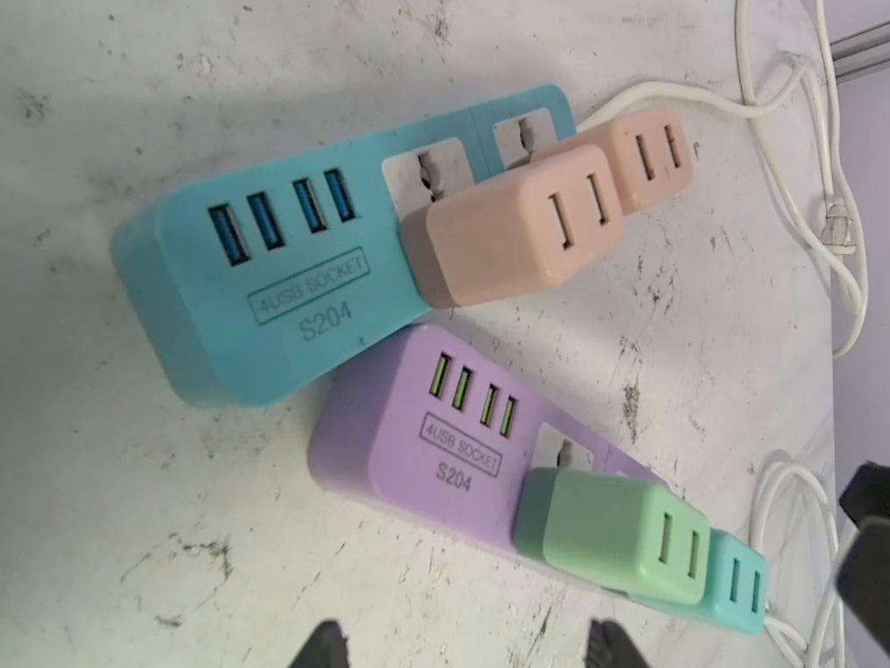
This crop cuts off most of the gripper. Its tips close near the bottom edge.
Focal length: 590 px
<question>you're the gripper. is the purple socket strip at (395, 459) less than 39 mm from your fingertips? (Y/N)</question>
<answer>N</answer>
